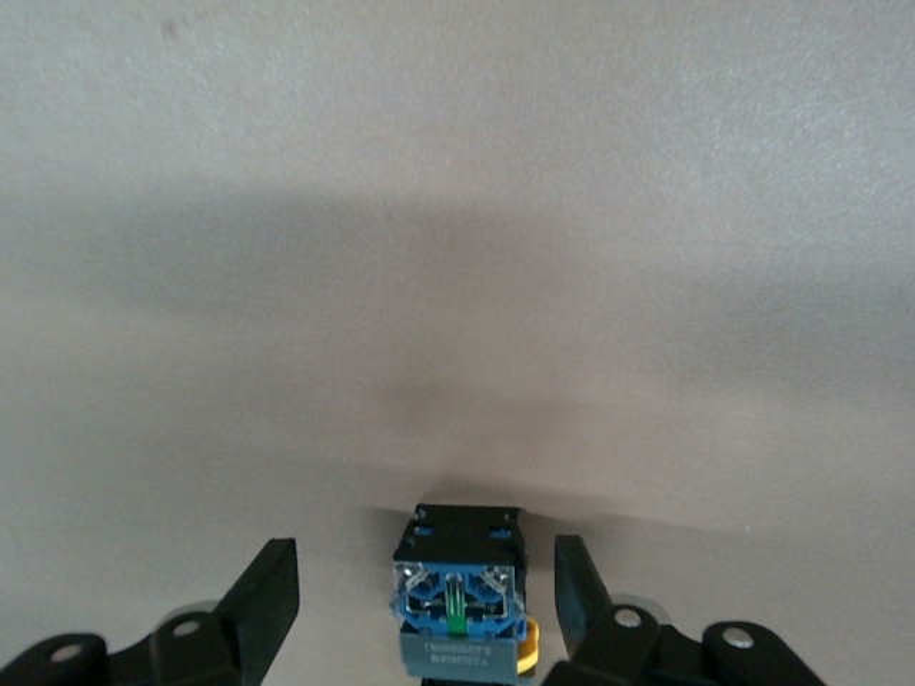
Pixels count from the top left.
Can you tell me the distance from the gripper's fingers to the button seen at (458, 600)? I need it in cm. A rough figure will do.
~2 centimetres
